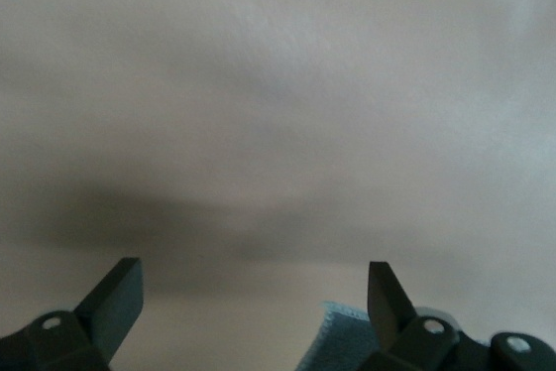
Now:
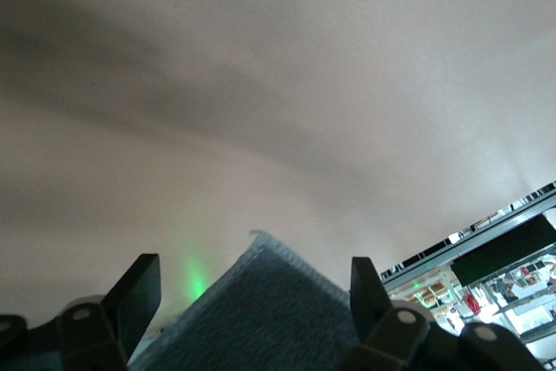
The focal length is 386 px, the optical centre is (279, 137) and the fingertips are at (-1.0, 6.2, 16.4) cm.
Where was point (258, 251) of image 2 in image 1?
[330, 318]
